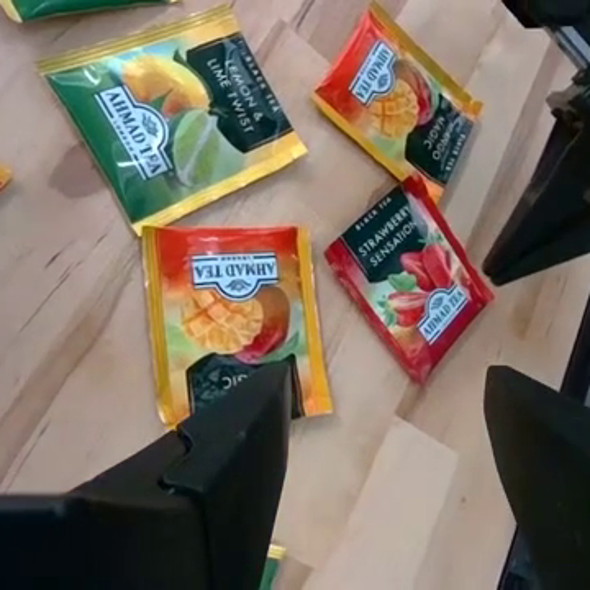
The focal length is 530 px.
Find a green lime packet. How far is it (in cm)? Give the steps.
Location: (177, 133)
Edges: (133, 35), (219, 197)
Apparent size = √((219 - 133)² + (197 - 35)²) = 183 px
Actual size ≈ 6.5 cm
Depth = focal length × actual size / apparent size = 530 × 6.5 / 183 = 18.8 cm
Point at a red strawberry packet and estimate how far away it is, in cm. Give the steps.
Location: (408, 282)
Edges: (367, 211), (457, 338)
Apparent size = √((457 - 367)² + (338 - 211)²) = 156 px
Actual size ≈ 7.4 cm
Depth = focal length × actual size / apparent size = 530 × 7.4 / 156 = 25.1 cm
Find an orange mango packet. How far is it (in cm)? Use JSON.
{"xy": [233, 320], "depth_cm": 19.9}
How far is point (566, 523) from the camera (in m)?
0.076
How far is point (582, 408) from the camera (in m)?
0.084
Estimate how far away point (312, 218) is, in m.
0.225
